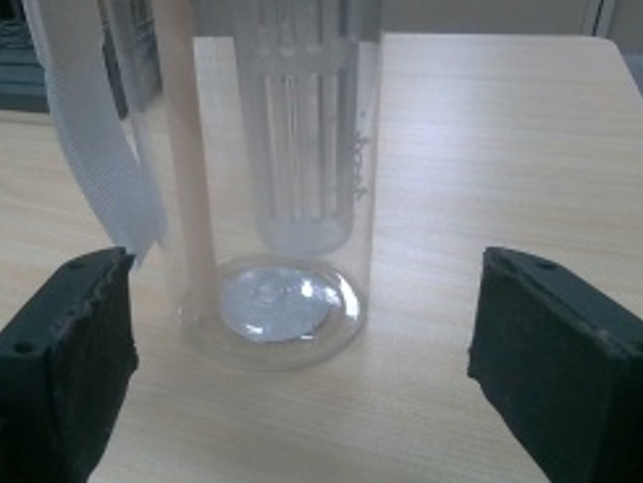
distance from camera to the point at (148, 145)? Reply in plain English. 165mm or so.
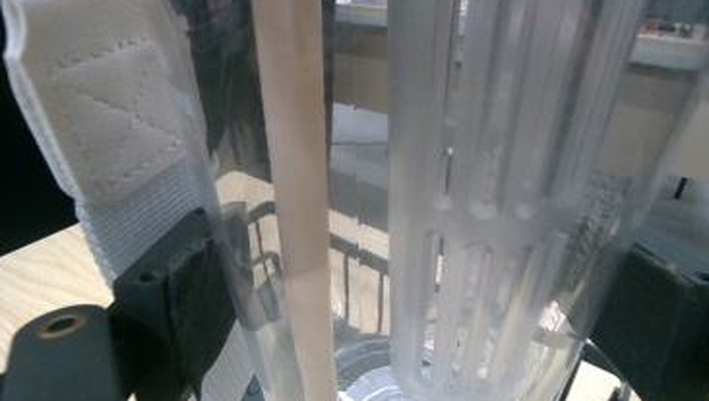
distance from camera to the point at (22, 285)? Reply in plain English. 369mm or so.
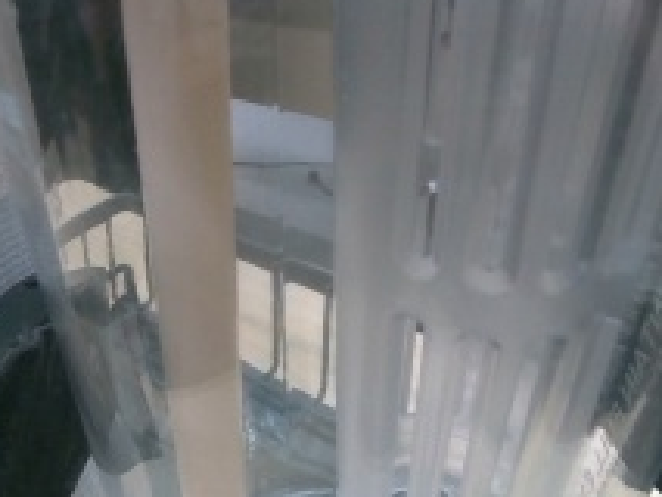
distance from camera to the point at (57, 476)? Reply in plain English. 77mm or so.
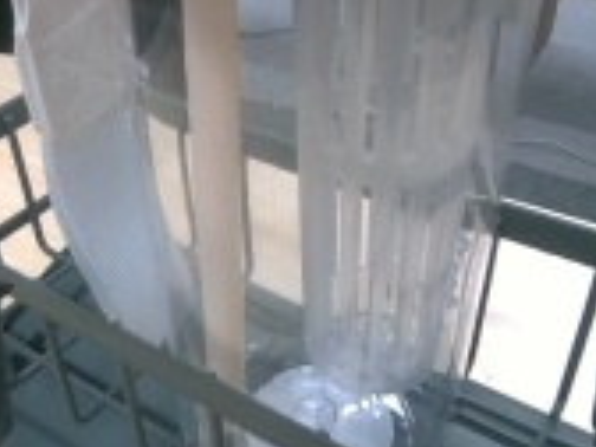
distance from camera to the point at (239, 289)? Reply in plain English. 143mm or so.
